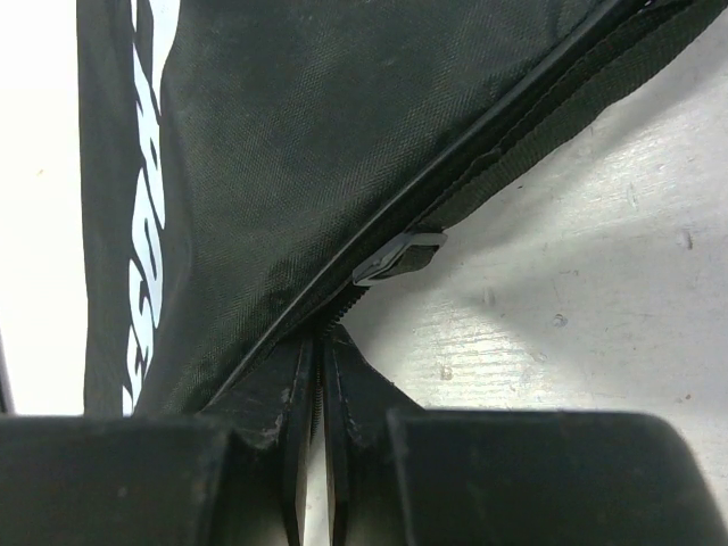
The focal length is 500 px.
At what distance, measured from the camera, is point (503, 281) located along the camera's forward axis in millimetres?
153

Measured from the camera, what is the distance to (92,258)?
0.841 feet

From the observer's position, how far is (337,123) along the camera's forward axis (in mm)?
118

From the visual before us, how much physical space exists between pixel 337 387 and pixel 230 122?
79 mm

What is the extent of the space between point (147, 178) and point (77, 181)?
102 millimetres

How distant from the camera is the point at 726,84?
115mm

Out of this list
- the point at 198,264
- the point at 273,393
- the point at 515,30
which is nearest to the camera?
the point at 273,393

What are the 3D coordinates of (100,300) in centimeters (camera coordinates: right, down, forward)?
(-14.3, 1.5, 25.6)

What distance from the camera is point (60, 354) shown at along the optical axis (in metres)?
0.33

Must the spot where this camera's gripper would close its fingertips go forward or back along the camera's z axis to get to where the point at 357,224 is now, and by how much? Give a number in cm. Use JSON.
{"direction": "back", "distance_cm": 3.5}

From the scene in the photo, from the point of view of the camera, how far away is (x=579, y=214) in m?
0.14

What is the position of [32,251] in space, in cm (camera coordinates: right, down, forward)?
(-22.3, -1.4, 31.3)

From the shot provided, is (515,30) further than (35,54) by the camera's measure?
No

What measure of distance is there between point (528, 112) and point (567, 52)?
0.56 inches

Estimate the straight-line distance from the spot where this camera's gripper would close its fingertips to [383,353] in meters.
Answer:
0.04

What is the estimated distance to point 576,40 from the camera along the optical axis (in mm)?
107

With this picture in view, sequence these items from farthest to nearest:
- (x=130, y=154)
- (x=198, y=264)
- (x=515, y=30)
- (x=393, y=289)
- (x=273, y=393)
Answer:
(x=130, y=154)
(x=393, y=289)
(x=198, y=264)
(x=515, y=30)
(x=273, y=393)

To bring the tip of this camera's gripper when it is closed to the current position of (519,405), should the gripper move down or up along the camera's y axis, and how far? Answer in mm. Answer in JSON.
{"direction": "down", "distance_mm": 24}

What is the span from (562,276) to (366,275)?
0.06m

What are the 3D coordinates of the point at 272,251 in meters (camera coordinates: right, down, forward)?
(-0.023, -0.005, 0.123)

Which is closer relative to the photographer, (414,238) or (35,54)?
(414,238)

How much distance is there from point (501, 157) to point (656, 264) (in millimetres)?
48

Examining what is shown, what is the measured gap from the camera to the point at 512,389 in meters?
0.16

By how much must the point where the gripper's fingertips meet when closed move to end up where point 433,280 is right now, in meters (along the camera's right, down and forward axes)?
(0.037, -0.015, 0.016)

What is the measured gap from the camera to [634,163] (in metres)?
0.13

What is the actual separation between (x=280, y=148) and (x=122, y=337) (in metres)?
0.17
